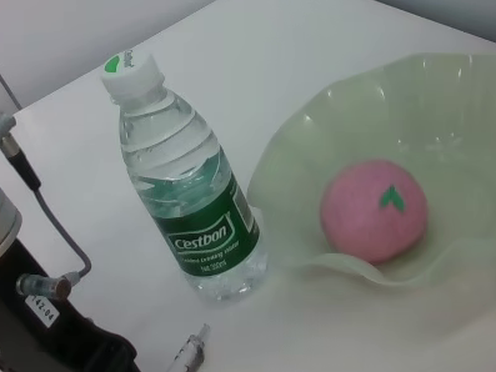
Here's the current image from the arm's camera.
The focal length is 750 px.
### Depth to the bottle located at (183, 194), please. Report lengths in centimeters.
45.1 centimeters.

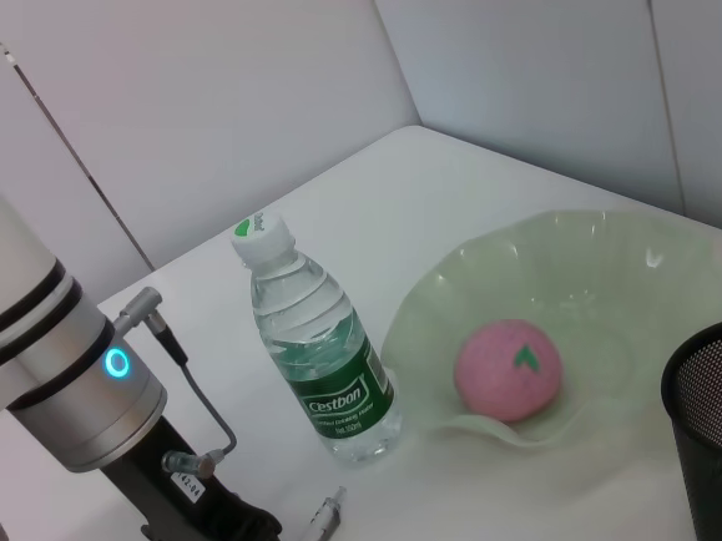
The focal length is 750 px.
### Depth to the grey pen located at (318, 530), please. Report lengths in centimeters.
46.1 centimeters.

